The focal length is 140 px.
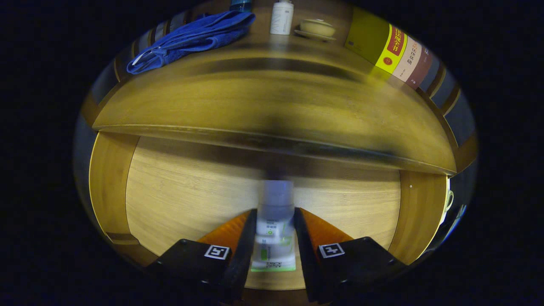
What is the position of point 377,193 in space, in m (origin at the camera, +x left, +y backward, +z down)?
(-0.145, -0.154, 0.057)

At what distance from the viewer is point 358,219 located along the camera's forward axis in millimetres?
147

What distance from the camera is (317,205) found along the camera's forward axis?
5.67 inches

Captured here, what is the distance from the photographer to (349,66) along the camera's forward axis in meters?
0.124

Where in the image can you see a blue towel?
(193, 38)

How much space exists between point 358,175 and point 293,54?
0.617 ft

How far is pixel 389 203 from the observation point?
0.504 ft

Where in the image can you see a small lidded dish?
(316,29)

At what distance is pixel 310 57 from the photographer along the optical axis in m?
0.118

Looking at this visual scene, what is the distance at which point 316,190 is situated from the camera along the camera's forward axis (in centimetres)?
14.6

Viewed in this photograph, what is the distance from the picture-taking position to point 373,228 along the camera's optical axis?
0.146 meters

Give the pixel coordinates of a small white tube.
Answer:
[274, 229]

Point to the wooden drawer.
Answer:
(182, 191)

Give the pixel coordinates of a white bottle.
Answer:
[281, 18]

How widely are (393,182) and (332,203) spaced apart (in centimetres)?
12.0

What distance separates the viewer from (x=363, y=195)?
0.500 feet

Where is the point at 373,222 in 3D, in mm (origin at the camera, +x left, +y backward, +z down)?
(-147, -148, 110)
